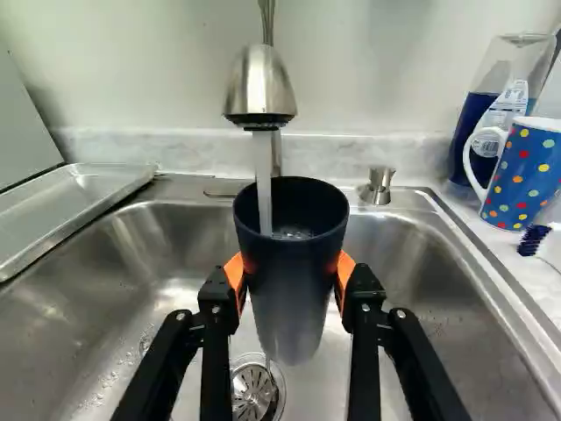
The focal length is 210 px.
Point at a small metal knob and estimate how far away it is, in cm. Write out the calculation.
Location: (379, 186)
Endpoints: (372, 204), (378, 165)
Size in the image = sqrt((378 - 372)^2 + (204 - 165)^2) = 39 px
Actual size: about 6.5 cm
Distance = focal length * actual size / size in the image = 210 * 6.5 / 39 = 35.0 cm
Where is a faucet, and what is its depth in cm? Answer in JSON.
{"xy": [260, 82], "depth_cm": 13.2}
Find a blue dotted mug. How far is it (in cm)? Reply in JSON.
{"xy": [526, 174], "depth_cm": 25.9}
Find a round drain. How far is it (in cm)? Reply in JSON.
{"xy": [255, 389], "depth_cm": 32.7}
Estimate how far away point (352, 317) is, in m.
0.12
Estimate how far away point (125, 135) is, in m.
0.45
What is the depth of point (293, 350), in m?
0.17
